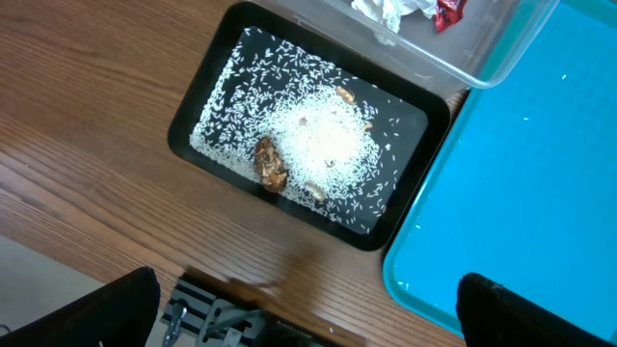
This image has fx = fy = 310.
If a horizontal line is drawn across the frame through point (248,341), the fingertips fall above it.
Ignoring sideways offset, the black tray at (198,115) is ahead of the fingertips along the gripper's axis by 11.8 in.
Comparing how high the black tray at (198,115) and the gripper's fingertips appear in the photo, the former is higher.
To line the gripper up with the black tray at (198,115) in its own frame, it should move 5.3 in left and 1.2 in down.
